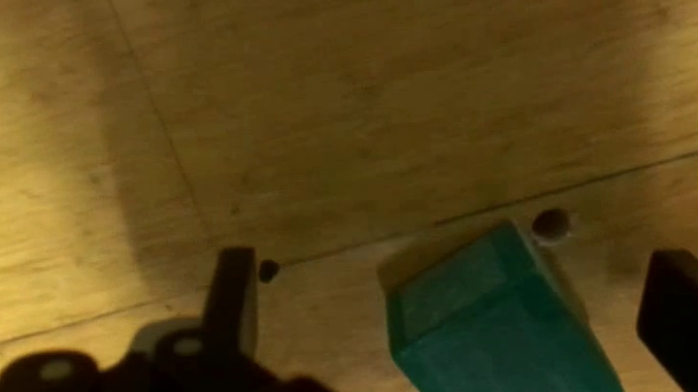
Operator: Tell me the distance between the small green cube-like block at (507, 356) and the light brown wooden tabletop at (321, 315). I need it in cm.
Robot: 5.0 cm.
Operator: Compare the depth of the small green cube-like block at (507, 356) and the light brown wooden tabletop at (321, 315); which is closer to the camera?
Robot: The small green cube-like block.
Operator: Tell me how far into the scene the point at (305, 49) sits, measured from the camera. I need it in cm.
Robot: 15.3 cm.
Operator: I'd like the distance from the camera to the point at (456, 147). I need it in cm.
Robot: 16.0 cm.
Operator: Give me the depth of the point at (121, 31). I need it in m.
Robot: 0.151 m.
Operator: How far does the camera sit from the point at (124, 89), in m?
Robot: 0.155 m.
